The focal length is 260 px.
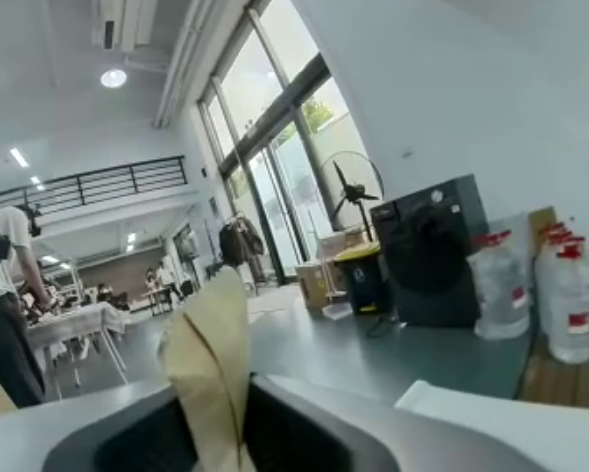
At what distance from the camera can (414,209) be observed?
159.8cm

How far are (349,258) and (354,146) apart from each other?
4.664 feet

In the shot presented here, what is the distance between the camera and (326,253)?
8.959ft

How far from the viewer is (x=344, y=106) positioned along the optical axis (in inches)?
115.50

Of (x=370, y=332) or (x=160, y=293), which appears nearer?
(x=370, y=332)

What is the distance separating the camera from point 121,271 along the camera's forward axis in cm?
614.4

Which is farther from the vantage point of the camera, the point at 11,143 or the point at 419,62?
the point at 11,143

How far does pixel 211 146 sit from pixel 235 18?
263.1 centimetres

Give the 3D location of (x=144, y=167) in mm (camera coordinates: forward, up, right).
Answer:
(5558, 1704, -3502)

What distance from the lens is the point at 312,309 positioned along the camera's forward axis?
2.854m

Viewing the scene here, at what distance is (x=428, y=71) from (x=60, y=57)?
243.07 inches

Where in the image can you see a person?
(2, 279)

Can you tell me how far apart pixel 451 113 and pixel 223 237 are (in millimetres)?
4017

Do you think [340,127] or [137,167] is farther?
[137,167]

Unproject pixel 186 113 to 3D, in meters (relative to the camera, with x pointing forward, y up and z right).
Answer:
(5.459, 2.885, -2.354)

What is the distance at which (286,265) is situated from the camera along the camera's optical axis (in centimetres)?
464.7

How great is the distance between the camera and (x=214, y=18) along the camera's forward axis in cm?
361.9

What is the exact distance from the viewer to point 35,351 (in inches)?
38.58
